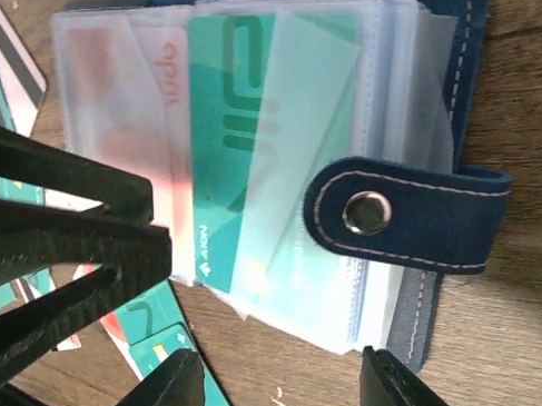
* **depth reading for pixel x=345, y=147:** 11 centimetres
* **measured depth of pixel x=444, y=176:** 8 centimetres
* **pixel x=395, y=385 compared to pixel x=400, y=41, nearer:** Pixel x=395, y=385
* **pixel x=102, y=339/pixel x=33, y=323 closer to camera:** Pixel x=33, y=323
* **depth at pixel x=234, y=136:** 13 centimetres
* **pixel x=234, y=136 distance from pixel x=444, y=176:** 6 centimetres
